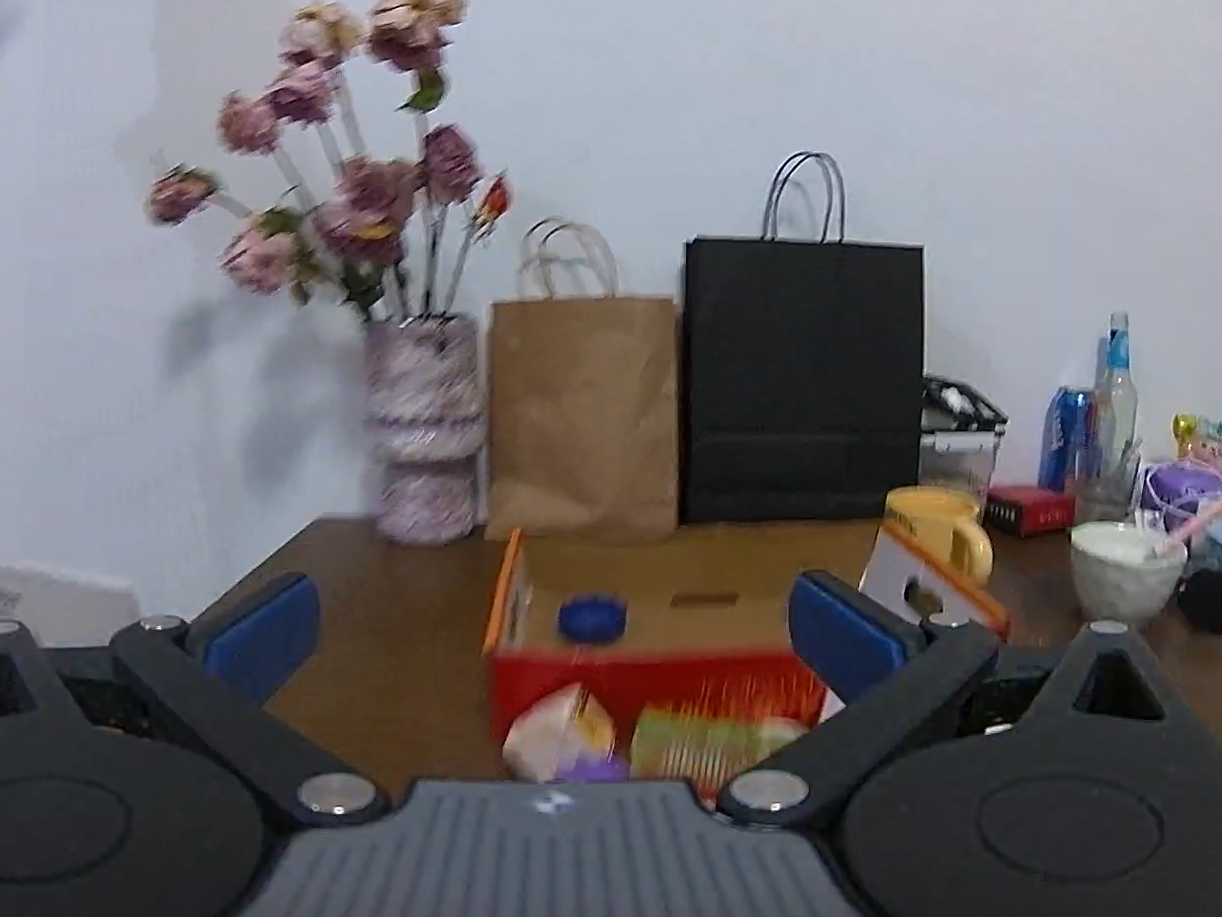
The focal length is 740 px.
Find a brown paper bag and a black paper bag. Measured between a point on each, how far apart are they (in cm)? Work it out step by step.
Brown paper bag: at (584, 429), depth: about 78.8 cm
Black paper bag: at (798, 336), depth: about 71.9 cm
Gap in the image plane: about 23.5 cm
Depth gap = 78.8 - 71.9 = 6.9 cm
Distance = sqrt(gap in the image plane^2 + depth gap^2) = sqrt(23.5^2 + 6.9^2) = 24.5 cm
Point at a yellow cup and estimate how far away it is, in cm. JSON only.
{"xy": [935, 514], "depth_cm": 60.3}
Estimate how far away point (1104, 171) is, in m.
0.76
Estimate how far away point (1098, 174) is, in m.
0.76
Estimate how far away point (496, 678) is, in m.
0.39
